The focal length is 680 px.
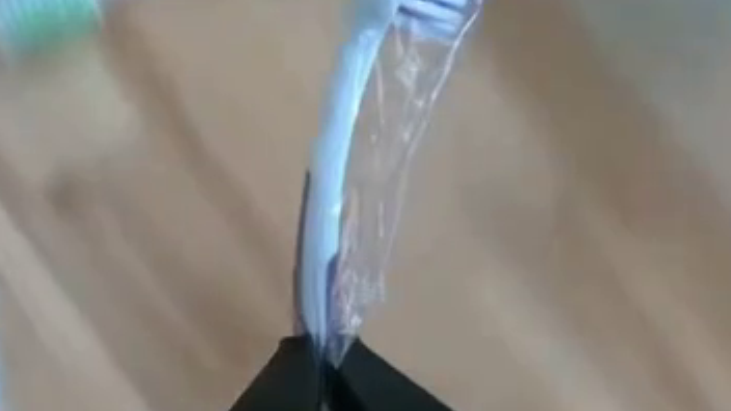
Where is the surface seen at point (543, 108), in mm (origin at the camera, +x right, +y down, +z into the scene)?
(48, -26, 197)

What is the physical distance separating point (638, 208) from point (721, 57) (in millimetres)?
53

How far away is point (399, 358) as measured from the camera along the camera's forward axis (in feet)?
0.574

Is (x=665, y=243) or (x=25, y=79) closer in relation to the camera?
(x=25, y=79)

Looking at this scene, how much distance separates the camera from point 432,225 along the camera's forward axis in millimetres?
184

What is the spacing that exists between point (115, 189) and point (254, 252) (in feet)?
0.130

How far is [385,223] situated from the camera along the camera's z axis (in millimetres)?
181

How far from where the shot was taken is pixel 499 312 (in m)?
0.183

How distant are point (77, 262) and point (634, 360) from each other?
0.487 ft

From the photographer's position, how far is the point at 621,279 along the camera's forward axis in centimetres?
19.2

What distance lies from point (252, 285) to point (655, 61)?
0.432 ft

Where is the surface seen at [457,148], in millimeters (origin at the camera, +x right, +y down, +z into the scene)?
(24, -15, 190)

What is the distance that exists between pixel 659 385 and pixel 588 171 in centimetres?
6.0

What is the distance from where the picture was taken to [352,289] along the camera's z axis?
176mm

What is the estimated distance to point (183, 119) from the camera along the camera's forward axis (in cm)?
17.5

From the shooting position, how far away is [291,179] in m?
0.178

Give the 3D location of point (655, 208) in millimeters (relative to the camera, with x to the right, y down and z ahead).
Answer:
(78, 1, 198)

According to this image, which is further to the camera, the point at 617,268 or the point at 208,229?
the point at 617,268

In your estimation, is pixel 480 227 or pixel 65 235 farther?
pixel 480 227

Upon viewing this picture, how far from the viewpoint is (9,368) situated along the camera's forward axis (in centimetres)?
15.3

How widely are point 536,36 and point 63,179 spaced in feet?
0.448
